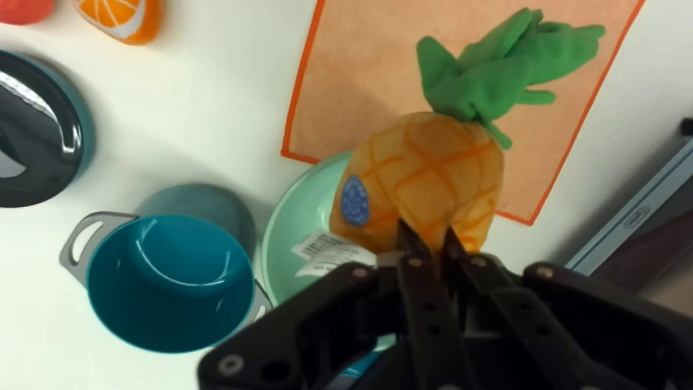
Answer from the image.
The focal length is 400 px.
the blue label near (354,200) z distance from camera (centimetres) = 17
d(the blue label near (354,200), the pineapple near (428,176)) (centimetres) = 4
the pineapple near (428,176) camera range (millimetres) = 155
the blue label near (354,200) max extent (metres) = 0.02
